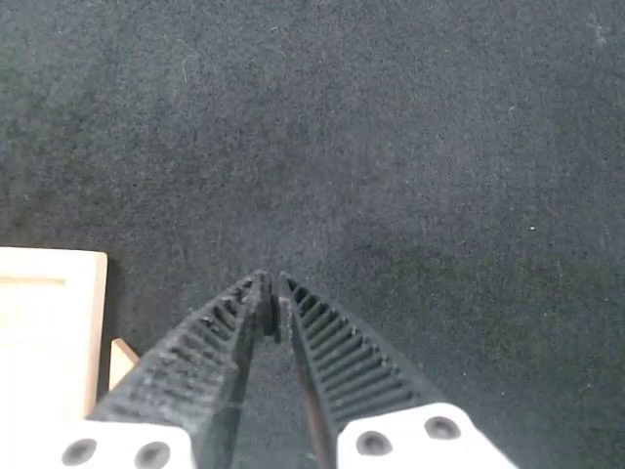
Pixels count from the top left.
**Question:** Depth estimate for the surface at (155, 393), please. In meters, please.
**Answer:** 0.084 meters

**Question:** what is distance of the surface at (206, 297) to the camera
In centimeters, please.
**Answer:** 16.2 centimeters

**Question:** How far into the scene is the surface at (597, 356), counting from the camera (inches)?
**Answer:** 6.3 inches

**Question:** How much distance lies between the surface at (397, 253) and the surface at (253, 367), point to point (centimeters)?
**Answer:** 6.7 centimeters

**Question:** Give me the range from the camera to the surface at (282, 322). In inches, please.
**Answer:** 4.7 inches

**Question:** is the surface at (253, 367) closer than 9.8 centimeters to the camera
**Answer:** no

